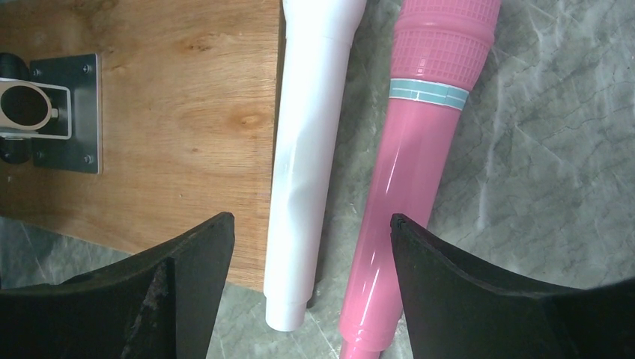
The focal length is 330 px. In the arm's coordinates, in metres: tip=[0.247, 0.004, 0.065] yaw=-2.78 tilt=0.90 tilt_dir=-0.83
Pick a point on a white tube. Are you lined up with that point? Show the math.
White tube: at (323, 22)
Going straight down, the gripper lands at: (353, 203)
Offset right in the image: about -0.003 m
Offset up in the image: about 0.095 m
Image right, in the arm's axes = (cos(yaw), sin(yaw)) = (cos(-2.78), sin(-2.78)) = (-0.935, -0.354)
Image up, in the arm's axes = (-sin(yaw), cos(yaw)) = (0.354, -0.935)
Move = offset right * image right + offset up * image up = -0.003 * (-0.935, -0.354) + 0.095 * (0.354, -0.935) = (0.036, -0.088) m
Goal = tip + move = (0.247, 0.004) + (0.036, -0.088) = (0.283, -0.084) m
Length of the move = sqrt(0.036^2 + (-0.088)^2) = 0.095 m
Lined up (within 0.02 m)? 0.095 >= 0.02, so no
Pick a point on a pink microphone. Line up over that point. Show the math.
Pink microphone: at (444, 28)
Going straight down, the gripper lands at: (353, 203)
Offset right in the image: about 0.055 m
Offset up in the image: about 0.081 m
Image right, in the arm's axes = (cos(yaw), sin(yaw)) = (cos(-2.78), sin(-2.78)) = (-0.935, -0.354)
Image up, in the arm's axes = (-sin(yaw), cos(yaw)) = (0.354, -0.935)
Move = offset right * image right + offset up * image up = 0.055 * (-0.935, -0.354) + 0.081 * (0.354, -0.935) = (-0.023, -0.095) m
Goal = tip + move = (0.247, 0.004) + (-0.023, -0.095) = (0.224, -0.091) m
Length of the move = sqrt((-0.023)^2 + (-0.095)^2) = 0.098 m
Lined up already (within 0.02 m)? 0.098 >= 0.02, so no
